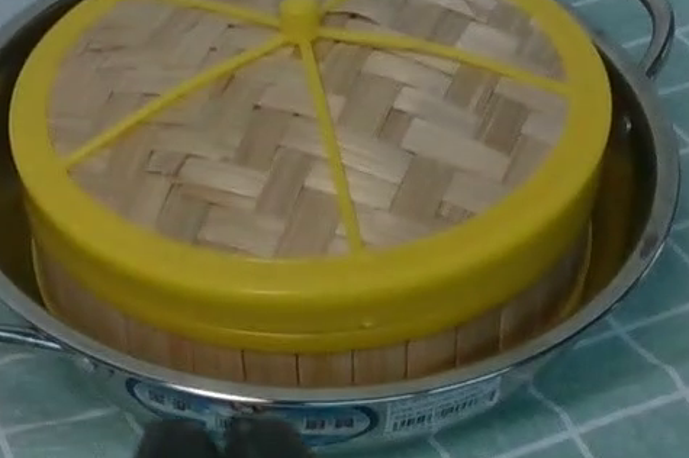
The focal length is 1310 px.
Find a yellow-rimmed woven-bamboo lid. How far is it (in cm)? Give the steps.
Position in the image: (311, 107)
Edges: (12, 143), (604, 143)
Size in pixels = 604 − 12 = 592 px
Physical size ≈ 20.2 cm
Distance = focal length × physical size / size in pixels = 1310 × 20.2 / 592 = 44.7 cm
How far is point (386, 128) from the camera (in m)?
0.436
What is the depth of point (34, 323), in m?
0.411
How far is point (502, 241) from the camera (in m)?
0.408
